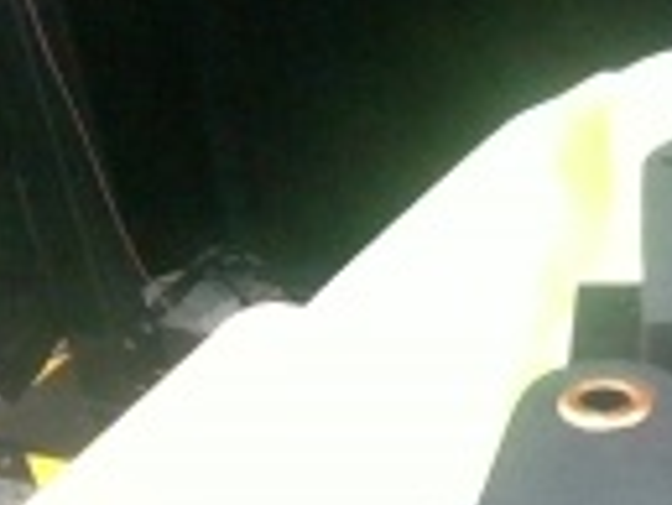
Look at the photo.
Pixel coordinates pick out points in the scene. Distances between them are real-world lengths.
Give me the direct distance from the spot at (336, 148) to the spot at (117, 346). 1.4 ft
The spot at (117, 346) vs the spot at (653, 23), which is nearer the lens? the spot at (653, 23)
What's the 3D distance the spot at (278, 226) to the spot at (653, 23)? 2.3 ft
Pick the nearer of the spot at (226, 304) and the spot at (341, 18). the spot at (341, 18)
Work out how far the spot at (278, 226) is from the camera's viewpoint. 5.8 ft
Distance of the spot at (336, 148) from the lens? 5.4 ft
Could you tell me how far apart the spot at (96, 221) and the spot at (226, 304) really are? 0.9 ft
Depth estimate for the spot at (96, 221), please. 5.6 ft
